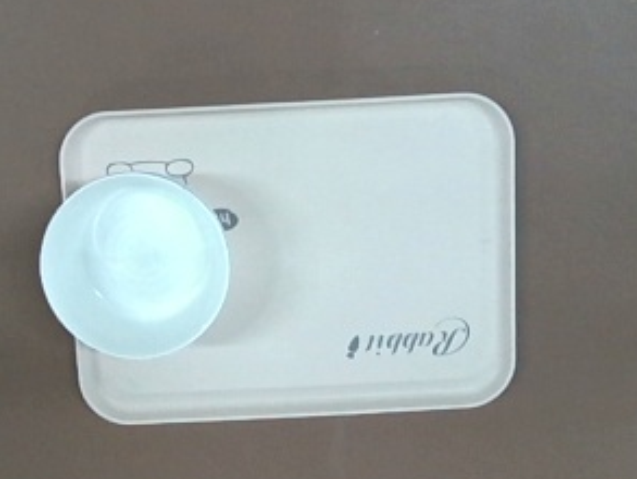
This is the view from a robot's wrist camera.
The bowl width? Give it in inches.
=> 4.7 inches
Find the real distance, not the image one, between the bowl at column 135, row 268 and the tray at column 392, row 240. Give it in inches.
=> 7.0 inches
